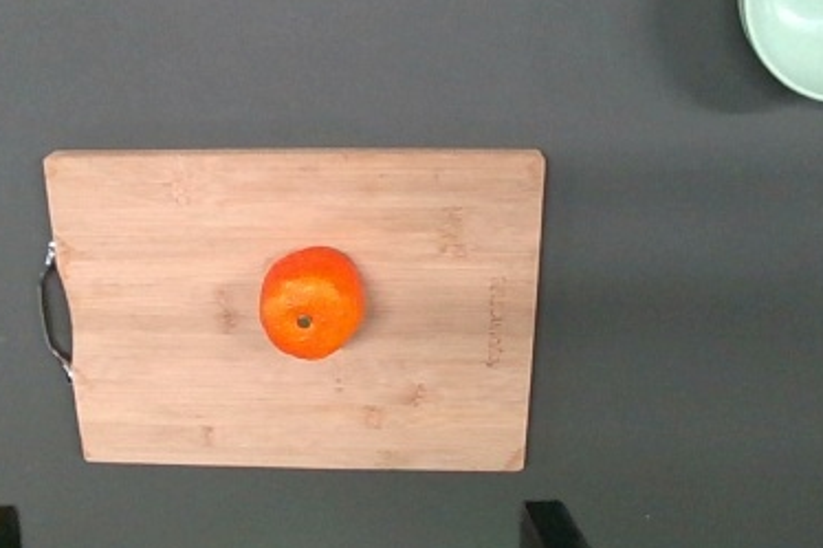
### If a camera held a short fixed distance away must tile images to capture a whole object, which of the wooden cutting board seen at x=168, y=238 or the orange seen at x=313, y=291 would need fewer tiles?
The orange

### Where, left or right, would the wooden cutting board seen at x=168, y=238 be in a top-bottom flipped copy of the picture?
Left

